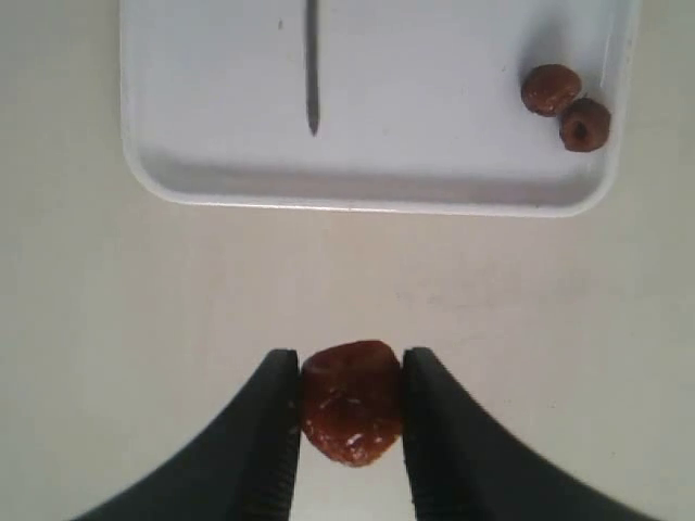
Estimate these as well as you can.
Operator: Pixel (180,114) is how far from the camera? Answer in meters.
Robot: 0.271 meters
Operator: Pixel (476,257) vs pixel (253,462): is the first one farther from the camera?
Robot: yes
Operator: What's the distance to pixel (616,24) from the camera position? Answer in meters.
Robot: 0.286 meters
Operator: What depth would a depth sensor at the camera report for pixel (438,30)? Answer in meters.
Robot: 0.277 meters
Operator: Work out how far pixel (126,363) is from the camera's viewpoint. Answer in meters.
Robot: 0.291 meters
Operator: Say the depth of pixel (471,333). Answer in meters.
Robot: 0.309 meters
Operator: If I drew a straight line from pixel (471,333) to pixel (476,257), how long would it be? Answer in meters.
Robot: 0.045 meters
